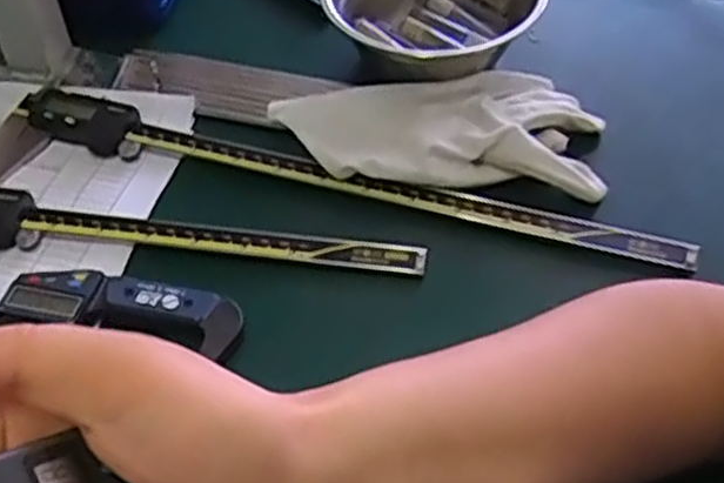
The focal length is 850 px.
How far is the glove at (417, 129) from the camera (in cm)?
47.7
